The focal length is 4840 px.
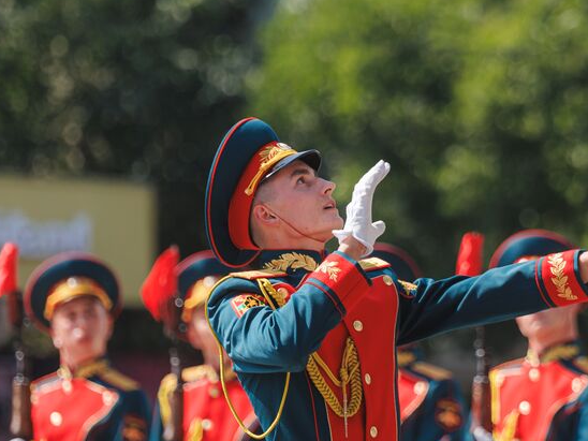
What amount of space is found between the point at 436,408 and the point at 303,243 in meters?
5.98

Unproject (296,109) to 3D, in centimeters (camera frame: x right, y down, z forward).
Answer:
(2, -87, 3799)

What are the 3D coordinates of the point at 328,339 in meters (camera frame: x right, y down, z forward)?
(0.09, 0.32, 13.17)

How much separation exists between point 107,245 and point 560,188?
405 cm

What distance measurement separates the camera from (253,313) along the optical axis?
12.8 meters

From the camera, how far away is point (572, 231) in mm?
35328

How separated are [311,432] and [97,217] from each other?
24530mm

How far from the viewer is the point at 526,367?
750 inches

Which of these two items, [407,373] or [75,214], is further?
[75,214]

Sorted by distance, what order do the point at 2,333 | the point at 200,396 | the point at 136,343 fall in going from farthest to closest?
1. the point at 136,343
2. the point at 2,333
3. the point at 200,396

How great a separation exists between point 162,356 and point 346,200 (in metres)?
5.89

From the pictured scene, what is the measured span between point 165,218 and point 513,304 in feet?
109

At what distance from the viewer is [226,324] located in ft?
42.6

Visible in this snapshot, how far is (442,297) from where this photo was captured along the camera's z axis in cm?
1330

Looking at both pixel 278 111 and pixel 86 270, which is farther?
pixel 278 111

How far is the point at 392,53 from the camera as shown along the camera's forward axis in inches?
1453

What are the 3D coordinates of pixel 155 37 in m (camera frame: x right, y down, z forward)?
(-1.33, -1.75, 46.36)

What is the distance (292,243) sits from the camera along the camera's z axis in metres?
13.6

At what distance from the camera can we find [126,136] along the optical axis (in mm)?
46892

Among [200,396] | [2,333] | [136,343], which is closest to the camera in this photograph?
[200,396]

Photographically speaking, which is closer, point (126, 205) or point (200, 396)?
point (200, 396)

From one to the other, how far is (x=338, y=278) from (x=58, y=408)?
22.9 feet

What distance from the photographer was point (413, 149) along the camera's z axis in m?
37.0
